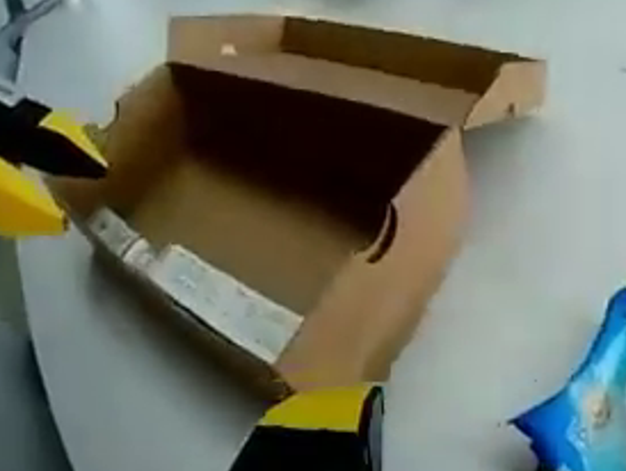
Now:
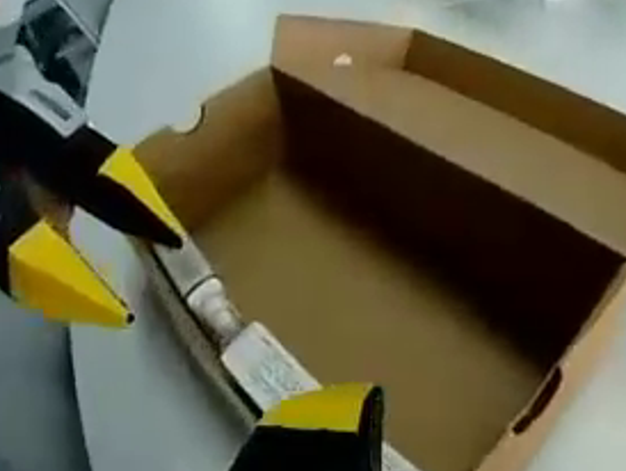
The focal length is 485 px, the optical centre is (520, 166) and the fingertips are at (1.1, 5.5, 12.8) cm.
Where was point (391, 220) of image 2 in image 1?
[281, 167]
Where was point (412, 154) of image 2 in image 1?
[286, 96]
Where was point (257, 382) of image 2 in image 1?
[177, 283]
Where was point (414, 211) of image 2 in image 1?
[295, 150]
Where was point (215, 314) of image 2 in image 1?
[146, 263]
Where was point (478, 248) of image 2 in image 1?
[345, 162]
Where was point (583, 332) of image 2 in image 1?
[413, 176]
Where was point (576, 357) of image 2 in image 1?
[409, 198]
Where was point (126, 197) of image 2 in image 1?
[63, 142]
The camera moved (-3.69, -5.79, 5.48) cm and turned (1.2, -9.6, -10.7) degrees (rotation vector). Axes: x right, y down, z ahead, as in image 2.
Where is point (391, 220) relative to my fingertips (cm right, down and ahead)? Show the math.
Match in image 1: (281, 167)
Lens distortion: too large to triangulate
Estimated depth ≈ 31.6 cm
Right of the camera ≈ -8.6 cm
Down from the camera ≈ 3.6 cm
From the fingertips = (right, down, depth) - fingertips = (-8.6, 3.6, 31.6) - (1.1, 5.5, 12.8) = (-9.7, -1.9, 18.8) cm
Between the fingers? no
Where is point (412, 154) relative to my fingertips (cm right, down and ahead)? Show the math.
Match in image 1: (286, 96)
Lens distortion: too large to triangulate
Estimated depth ≈ 26.5 cm
Right of the camera = (x - centre x) * depth / focal length = (412 - 520) * 26.5 / 485 = -5.9 cm
Down from the camera = (y - centre y) * depth / focal length = (154 - 166) * 26.5 / 485 = -0.7 cm
From the fingertips = (right, down, depth) - fingertips = (-5.9, -0.7, 26.5) - (1.1, 5.5, 12.8) = (-7.0, -6.2, 13.7) cm
Between the fingers? no
